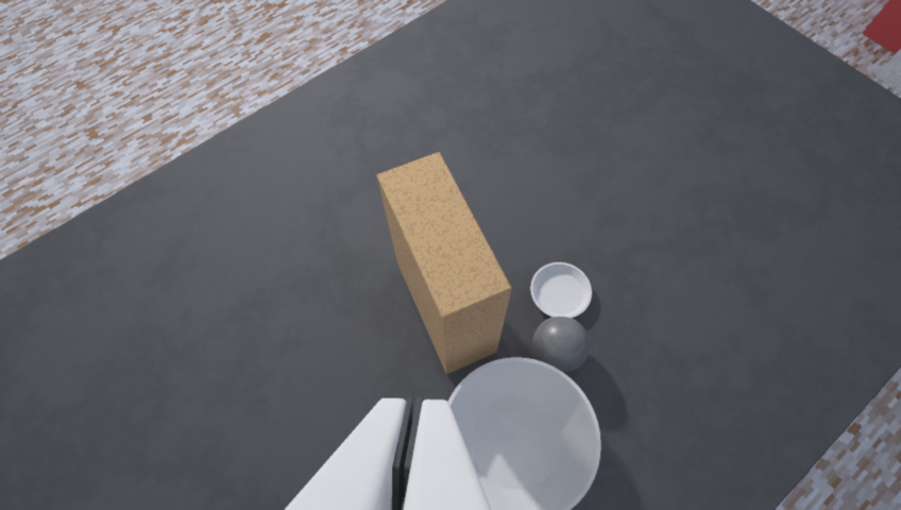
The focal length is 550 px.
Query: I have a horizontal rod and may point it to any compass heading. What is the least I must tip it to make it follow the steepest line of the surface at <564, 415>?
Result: 48 deg.
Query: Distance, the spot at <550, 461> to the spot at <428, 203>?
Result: 281 mm.
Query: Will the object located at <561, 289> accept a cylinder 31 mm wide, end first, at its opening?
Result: Yep.
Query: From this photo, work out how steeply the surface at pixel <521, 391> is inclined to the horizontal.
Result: 43 deg.
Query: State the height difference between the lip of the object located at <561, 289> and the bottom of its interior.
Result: 9 mm.
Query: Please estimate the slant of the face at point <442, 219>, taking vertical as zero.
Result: 90 deg.
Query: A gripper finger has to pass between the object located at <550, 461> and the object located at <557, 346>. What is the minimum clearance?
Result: 4 mm.
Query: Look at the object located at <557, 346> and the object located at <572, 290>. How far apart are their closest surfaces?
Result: 9 mm.
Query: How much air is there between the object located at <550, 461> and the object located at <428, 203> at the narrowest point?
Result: 16 mm.
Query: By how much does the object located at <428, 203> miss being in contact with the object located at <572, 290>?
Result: 60 mm.
